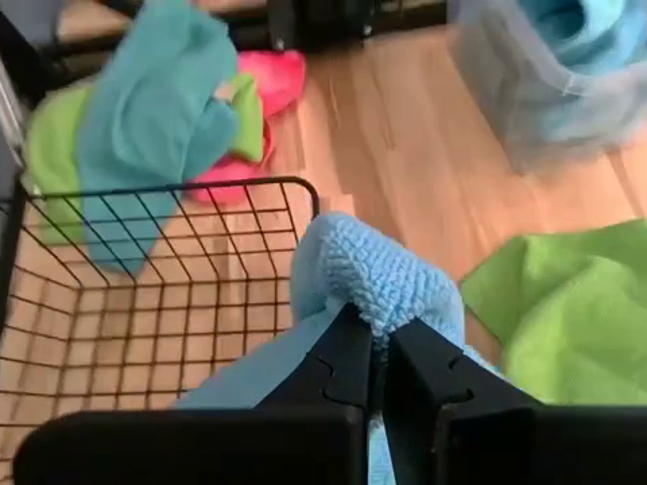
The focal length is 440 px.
| the surface at (489,97) ↔ the surface at (477,322) distance (m) | 0.235 |
| farther item, the surface at (477,322) vs the surface at (489,97) | surface at (489,97) |
| the surface at (89,251) depth value (m) | 0.451 |
| the surface at (480,240) to the surface at (24,30) straight line (m) | 0.574 |
| distance camera to the surface at (560,383) (m) | 0.322 |
| larger camera distance the surface at (480,240) or the surface at (24,30) | surface at (24,30) |
| lens-to-surface at (313,33) distance (m) | 0.532 |
| the surface at (313,33) ↔ the surface at (560,383) distance (m) | 0.461 |
